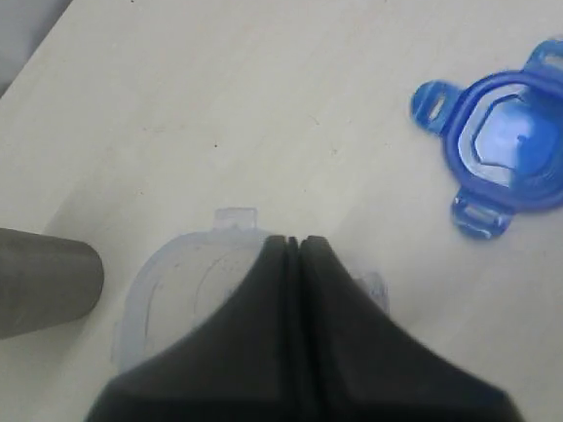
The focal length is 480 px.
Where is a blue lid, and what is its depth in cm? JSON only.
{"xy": [523, 134], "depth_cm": 30.3}
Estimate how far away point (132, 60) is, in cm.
42.6
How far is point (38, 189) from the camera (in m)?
0.432
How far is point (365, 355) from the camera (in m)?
0.066
